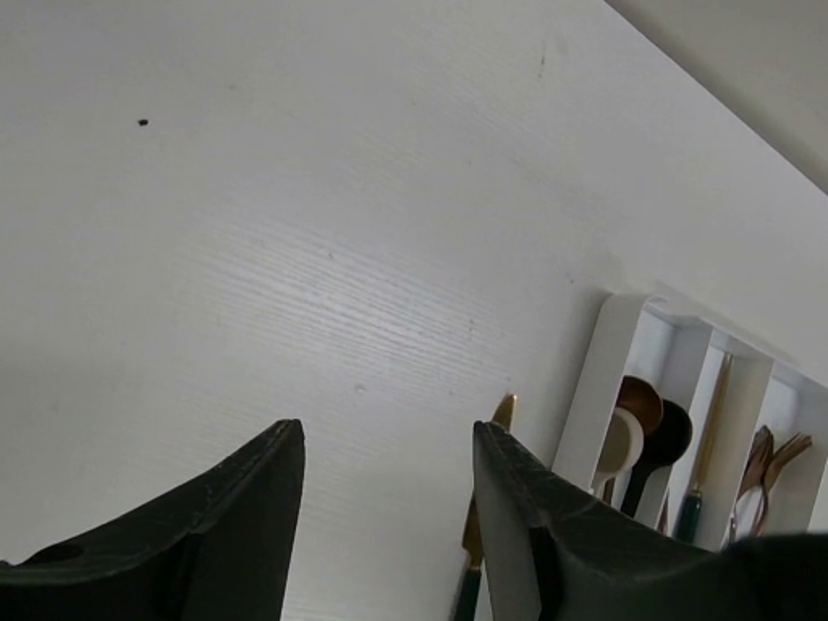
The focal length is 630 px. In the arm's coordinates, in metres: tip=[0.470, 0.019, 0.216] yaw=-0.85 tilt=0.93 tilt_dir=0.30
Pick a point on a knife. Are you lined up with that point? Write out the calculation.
Knife: at (471, 591)
Where the gripper would land if lowered straight down: (213, 375)
Error right in the picture ≈ 0.159 m
Error up in the picture ≈ -0.149 m
Picture right, in the arm's axes = (cos(yaw), sin(yaw)) = (cos(-0.85), sin(-0.85)) = (0.660, -0.751)
Picture up, in the arm's axes = (-sin(yaw), cos(yaw)) = (0.751, 0.660)
Move = error right × picture right + error up × picture up = 0.159 × (0.660, -0.751) + (-0.149) × (0.751, 0.660) = (-0.007, -0.218) m
Goal = tip + move = (0.470, 0.019) + (-0.007, -0.218) = (0.463, -0.199) m
Distance to move = √((-0.007)² + (-0.218)²) = 0.218 m
Lined up (within 0.02 m)? 0.218 ≥ 0.02, so no
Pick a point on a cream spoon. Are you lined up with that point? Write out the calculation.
Cream spoon: at (618, 452)
Where the gripper would land if lowered straight down: (213, 375)
Error right in the picture ≈ 0.249 m
Error up in the picture ≈ -0.060 m
Picture right, in the arm's axes = (cos(yaw), sin(yaw)) = (cos(-0.85), sin(-0.85)) = (0.660, -0.751)
Picture up, in the arm's axes = (-sin(yaw), cos(yaw)) = (0.751, 0.660)
Move = error right × picture right + error up × picture up = 0.249 × (0.660, -0.751) + (-0.060) × (0.751, 0.660) = (0.119, -0.227) m
Goal = tip + move = (0.470, 0.019) + (0.119, -0.227) = (0.589, -0.208) m
Distance to move = √(0.119² + (-0.227)²) = 0.256 m
Lined up (within 0.02 m)? 0.256 ≥ 0.02, so no
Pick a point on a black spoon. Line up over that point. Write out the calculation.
Black spoon: at (667, 440)
Where the gripper would land if lowered straight down: (213, 375)
Error right in the picture ≈ 0.294 m
Error up in the picture ≈ -0.057 m
Picture right, in the arm's axes = (cos(yaw), sin(yaw)) = (cos(-0.85), sin(-0.85)) = (0.660, -0.751)
Picture up, in the arm's axes = (-sin(yaw), cos(yaw)) = (0.751, 0.660)
Move = error right × picture right + error up × picture up = 0.294 × (0.660, -0.751) + (-0.057) × (0.751, 0.660) = (0.151, -0.258) m
Goal = tip + move = (0.470, 0.019) + (0.151, -0.258) = (0.621, -0.239) m
Distance to move = √(0.151² + (-0.258)²) = 0.299 m
Lined up to begin with (within 0.02 m)? 0.299 ≥ 0.02, so no
